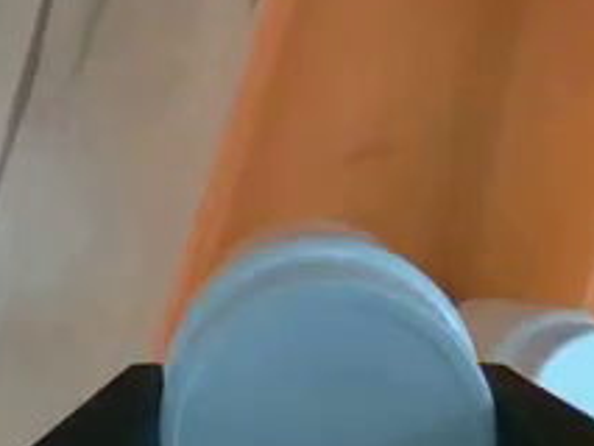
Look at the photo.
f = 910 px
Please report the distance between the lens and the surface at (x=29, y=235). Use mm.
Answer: Around 250 millimetres
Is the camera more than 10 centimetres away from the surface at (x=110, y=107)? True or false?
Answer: True
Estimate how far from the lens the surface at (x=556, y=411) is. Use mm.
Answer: Around 92 millimetres
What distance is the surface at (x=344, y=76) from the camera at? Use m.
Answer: Around 0.263 metres
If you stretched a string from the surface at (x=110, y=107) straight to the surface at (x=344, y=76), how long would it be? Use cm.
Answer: Around 6.7 centimetres
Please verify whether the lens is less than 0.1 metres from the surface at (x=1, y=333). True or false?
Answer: False
